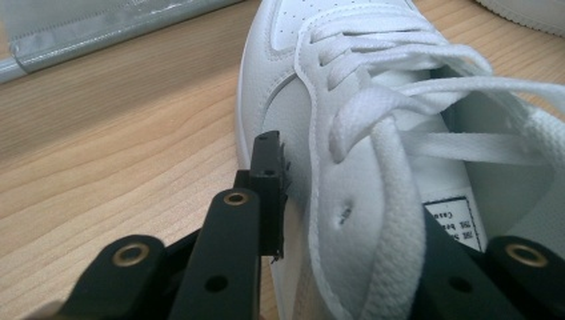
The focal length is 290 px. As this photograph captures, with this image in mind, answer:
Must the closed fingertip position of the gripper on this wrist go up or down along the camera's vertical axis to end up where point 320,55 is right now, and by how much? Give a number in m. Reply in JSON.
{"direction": "up", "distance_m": 0.029}

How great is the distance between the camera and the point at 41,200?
0.147 meters

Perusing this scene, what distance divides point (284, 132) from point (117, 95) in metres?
0.127

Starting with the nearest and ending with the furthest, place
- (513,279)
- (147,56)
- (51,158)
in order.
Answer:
(513,279) → (51,158) → (147,56)

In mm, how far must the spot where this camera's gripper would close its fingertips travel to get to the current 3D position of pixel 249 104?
34

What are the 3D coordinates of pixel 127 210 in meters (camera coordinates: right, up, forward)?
(-0.080, -0.025, 0.147)

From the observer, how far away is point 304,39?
0.340 feet

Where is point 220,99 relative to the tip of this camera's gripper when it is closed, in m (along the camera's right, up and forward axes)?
(-0.043, 0.033, 0.070)

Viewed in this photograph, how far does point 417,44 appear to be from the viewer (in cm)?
8.5

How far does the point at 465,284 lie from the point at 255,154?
64mm

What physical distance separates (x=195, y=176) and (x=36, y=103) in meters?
0.108

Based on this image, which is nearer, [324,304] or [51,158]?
[324,304]

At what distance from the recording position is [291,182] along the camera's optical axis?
0.095 m

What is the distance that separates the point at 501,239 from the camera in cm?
6.5

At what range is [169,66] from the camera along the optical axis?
0.186 meters

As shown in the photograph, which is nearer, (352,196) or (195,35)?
(352,196)

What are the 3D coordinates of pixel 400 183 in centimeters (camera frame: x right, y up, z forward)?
(2.5, -0.5, 6.1)

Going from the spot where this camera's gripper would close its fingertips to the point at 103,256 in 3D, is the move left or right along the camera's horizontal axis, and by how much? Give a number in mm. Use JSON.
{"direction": "left", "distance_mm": 43}

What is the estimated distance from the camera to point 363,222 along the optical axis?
61 mm

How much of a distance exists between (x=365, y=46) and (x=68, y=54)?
0.186 m

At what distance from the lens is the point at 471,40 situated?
21.2cm

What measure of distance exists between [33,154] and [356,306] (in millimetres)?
182

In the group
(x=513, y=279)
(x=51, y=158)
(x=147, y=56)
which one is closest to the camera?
(x=513, y=279)

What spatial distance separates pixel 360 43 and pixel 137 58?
0.156m

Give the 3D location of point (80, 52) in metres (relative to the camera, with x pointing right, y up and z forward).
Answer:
(-0.128, 0.068, 0.182)

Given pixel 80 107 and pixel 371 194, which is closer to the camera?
pixel 371 194

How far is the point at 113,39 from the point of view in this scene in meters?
0.187
